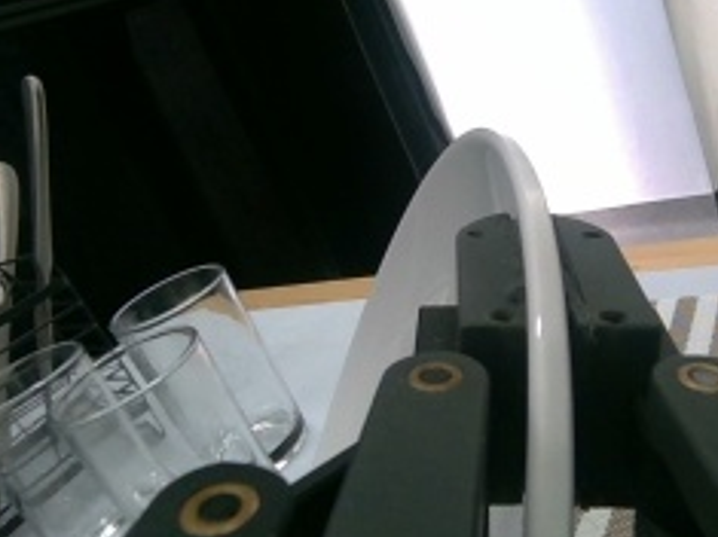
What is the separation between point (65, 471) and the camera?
1.101ft

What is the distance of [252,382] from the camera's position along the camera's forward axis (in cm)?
36.8

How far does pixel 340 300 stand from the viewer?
55.5cm

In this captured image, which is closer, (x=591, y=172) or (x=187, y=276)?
(x=187, y=276)

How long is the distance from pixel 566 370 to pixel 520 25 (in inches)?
71.23

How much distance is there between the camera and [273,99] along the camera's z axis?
63.07 inches

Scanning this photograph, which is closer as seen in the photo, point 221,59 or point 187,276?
point 187,276

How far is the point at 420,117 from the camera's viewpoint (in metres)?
2.014

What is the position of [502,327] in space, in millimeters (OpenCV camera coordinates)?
(17, 7, 78)

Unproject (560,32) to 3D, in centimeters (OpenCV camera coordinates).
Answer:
(52.8, -62.2, 165.0)

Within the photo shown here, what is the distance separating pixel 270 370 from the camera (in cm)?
37.9

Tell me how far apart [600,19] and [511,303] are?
5.635 feet

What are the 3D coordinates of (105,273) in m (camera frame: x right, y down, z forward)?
(-0.502, 0.006, 1.451)

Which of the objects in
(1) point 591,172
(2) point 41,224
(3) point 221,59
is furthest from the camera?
(1) point 591,172

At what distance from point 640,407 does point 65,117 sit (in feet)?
4.899

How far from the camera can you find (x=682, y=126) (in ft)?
5.235

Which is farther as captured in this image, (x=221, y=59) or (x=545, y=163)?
(x=545, y=163)

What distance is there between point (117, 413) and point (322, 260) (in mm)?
1497

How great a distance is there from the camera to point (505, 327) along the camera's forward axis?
78 mm

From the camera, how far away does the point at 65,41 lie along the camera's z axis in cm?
141.0

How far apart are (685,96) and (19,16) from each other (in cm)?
144.7

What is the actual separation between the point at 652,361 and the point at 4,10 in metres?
1.430

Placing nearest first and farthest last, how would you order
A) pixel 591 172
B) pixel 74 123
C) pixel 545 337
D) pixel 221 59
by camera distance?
pixel 545 337, pixel 74 123, pixel 221 59, pixel 591 172
